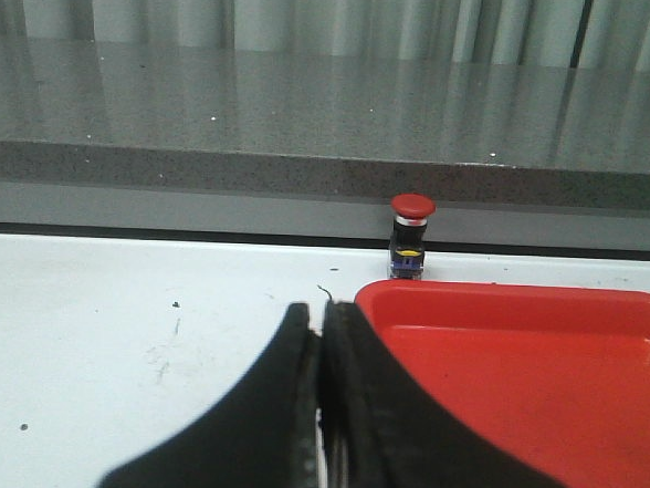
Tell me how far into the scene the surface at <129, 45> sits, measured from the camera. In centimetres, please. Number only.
106.1
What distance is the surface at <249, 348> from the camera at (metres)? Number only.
0.407
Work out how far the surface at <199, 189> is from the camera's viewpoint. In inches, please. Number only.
20.9
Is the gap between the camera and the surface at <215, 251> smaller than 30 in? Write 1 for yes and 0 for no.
1
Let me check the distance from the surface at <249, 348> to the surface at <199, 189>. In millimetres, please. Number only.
192
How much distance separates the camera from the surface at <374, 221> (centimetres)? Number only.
55.2
